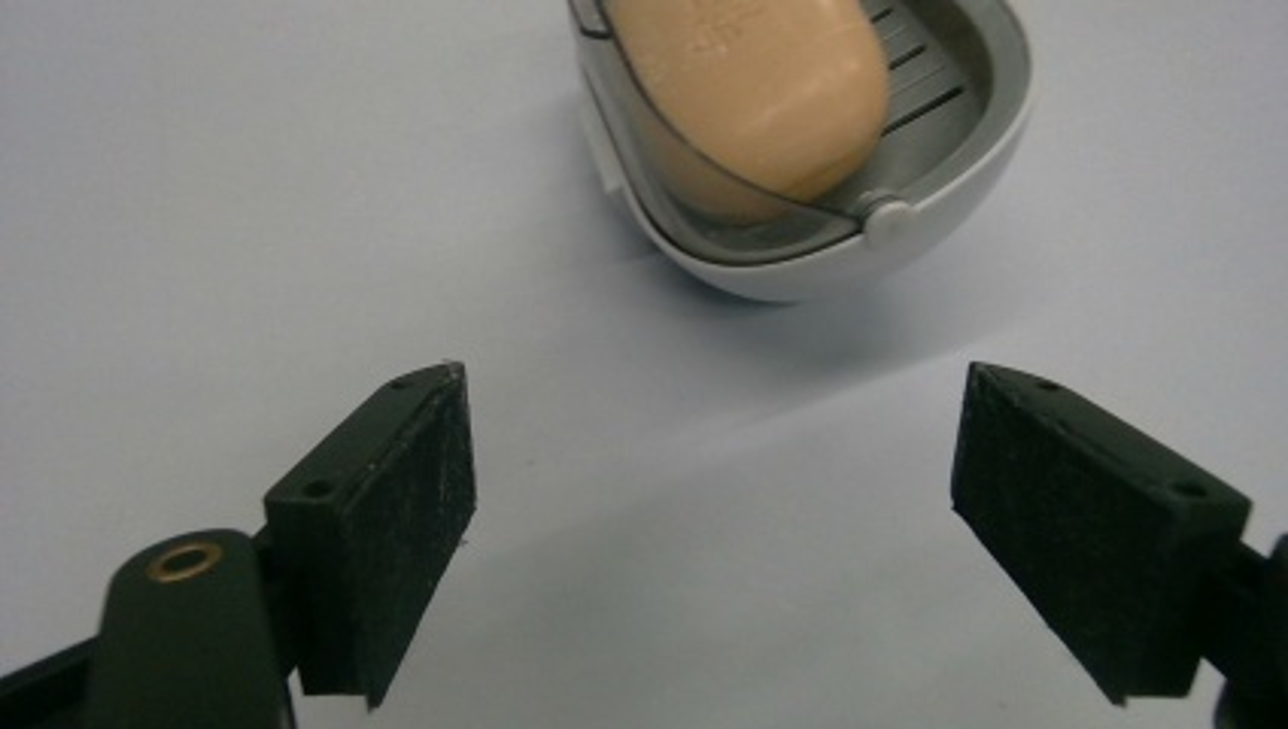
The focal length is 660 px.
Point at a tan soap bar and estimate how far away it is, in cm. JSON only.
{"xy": [757, 68], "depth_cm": 14.3}
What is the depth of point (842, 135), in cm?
14.2
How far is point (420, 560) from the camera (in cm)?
8.0
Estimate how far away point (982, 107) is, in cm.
14.6
